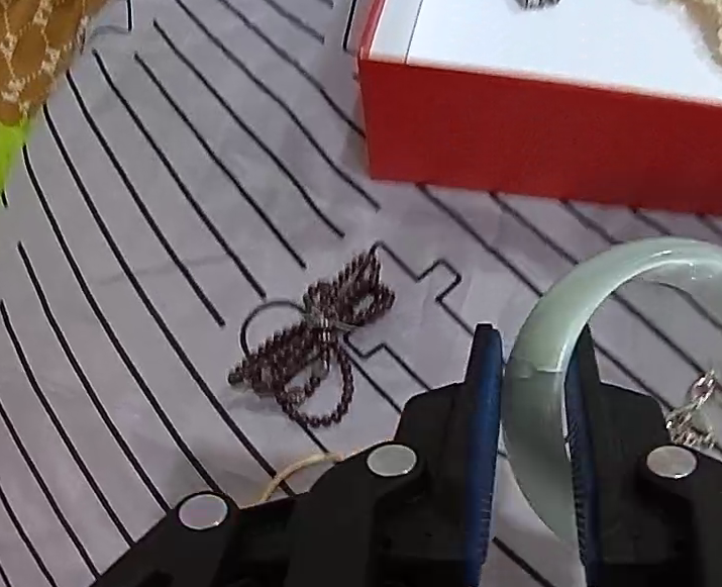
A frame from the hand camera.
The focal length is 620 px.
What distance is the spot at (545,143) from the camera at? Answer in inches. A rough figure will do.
8in
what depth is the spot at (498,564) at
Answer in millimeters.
180mm
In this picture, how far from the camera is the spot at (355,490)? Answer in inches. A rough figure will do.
3in
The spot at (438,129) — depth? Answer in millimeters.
210mm
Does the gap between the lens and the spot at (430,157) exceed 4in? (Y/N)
Y
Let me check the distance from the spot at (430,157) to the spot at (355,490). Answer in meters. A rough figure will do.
0.16m
